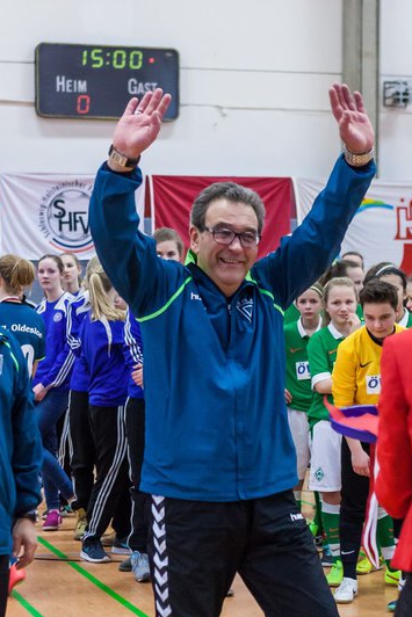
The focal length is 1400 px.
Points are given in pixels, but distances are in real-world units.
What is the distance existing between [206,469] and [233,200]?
2.37 feet

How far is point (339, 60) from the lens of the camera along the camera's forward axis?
1569 centimetres

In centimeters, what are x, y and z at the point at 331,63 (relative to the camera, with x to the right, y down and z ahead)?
(139, -271, 1569)

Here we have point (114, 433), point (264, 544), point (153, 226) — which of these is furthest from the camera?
point (153, 226)

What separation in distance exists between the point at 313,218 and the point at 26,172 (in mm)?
11088

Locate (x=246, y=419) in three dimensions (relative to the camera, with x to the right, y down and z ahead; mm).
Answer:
(108, 295, 3707)

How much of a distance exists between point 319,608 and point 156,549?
18.5 inches

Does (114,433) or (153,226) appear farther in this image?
(153,226)

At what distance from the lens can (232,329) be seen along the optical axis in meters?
3.77

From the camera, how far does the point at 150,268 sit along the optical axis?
369 centimetres

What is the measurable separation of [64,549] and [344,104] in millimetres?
4901

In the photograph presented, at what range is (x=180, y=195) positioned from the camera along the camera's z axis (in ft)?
48.7

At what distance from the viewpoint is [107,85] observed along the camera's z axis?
49.0 feet

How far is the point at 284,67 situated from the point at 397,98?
128 cm

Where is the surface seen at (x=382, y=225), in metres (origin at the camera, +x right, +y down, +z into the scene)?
(1.92, -0.90, 15.29)

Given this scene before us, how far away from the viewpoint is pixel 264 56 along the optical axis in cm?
1547

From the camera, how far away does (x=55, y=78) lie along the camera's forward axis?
14798 mm

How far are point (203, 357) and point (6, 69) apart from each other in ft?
37.8

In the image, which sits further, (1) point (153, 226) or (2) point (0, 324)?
(1) point (153, 226)

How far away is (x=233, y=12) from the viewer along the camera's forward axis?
1542 centimetres

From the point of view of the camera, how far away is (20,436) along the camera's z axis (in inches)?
155

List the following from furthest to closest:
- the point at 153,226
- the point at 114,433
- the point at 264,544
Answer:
the point at 153,226 > the point at 114,433 > the point at 264,544
